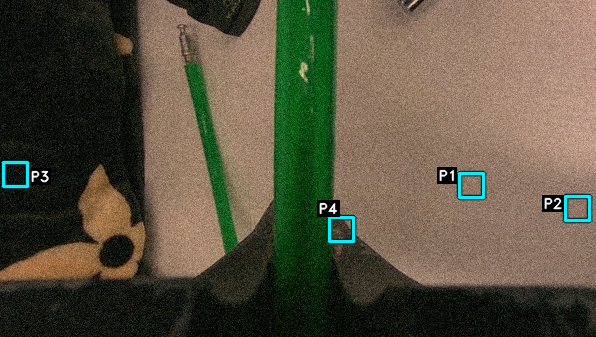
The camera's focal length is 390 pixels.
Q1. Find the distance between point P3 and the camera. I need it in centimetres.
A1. 30.7

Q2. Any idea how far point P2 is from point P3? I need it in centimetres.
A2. 39.2

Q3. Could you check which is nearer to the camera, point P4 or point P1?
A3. point P4

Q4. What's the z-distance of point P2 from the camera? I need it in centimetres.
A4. 22.6

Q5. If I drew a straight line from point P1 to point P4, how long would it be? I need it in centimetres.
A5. 17.5

